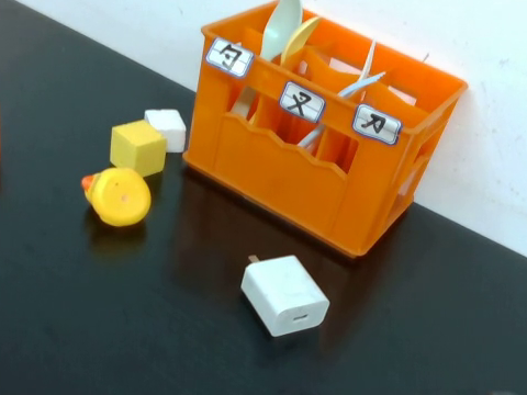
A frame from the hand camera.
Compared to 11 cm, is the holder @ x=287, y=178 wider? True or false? true
